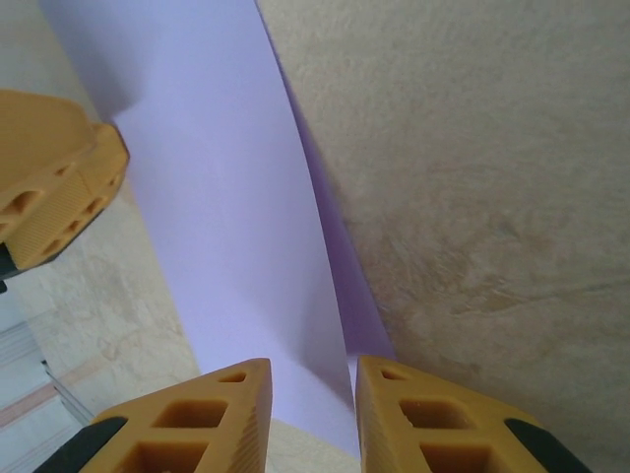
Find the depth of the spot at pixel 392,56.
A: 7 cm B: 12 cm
A: 7 cm
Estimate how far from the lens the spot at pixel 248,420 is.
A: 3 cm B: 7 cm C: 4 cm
B: 7 cm
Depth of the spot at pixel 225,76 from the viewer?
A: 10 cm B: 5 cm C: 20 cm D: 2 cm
A: 10 cm
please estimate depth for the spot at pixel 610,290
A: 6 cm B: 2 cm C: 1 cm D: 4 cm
A: 6 cm
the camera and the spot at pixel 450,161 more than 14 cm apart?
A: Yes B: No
B: No
